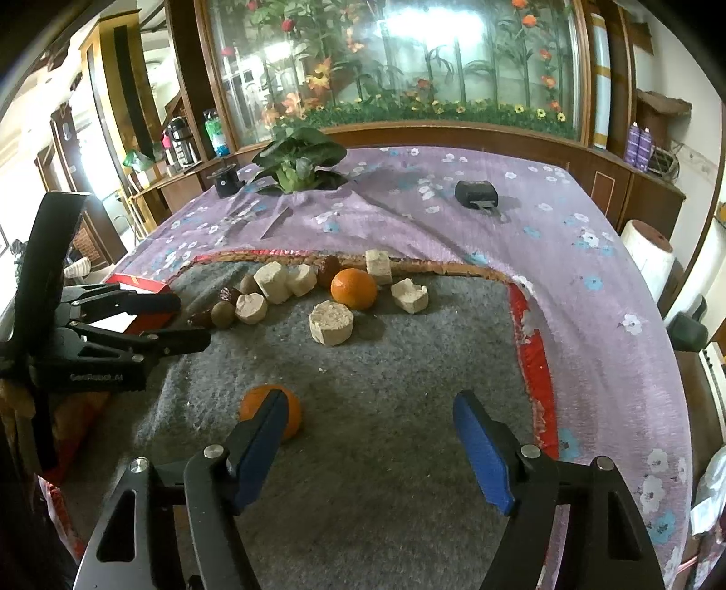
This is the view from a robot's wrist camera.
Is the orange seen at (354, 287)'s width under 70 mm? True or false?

true

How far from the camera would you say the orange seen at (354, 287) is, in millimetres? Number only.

193

